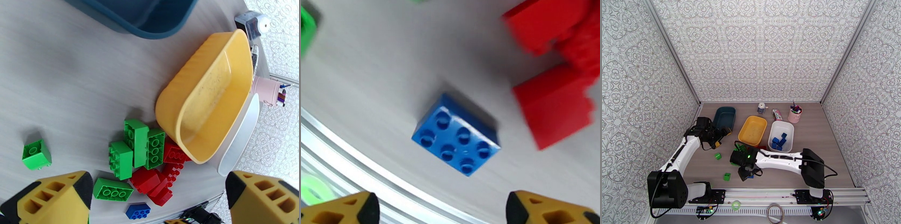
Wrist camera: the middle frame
Query: Verify: TCP axis passes within 4.4 centimetres of the red bricks seen at 555,34. Write 1 for yes and 0 for no.
Result: 0
Query: Which ways, and how much each, should the gripper shift so its fingertips land on the single blue brick seen at 456,136?
Result: 0.3 centimetres to the right, 0.2 centimetres up and 4.8 centimetres forward from the fingertips.
Query: What's the approach distance from the fingertips to the red bricks seen at 555,34?
Result: 4.2 centimetres forward.
